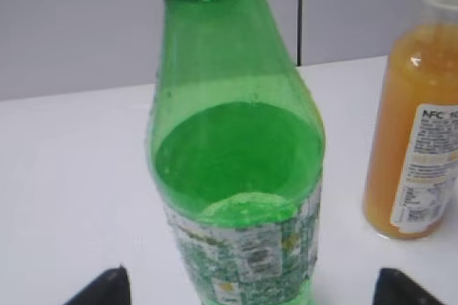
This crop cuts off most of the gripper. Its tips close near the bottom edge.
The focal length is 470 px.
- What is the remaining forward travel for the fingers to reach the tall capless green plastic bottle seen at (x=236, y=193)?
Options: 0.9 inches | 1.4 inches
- 1.4 inches
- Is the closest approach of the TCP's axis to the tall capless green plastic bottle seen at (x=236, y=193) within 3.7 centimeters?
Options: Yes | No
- Yes
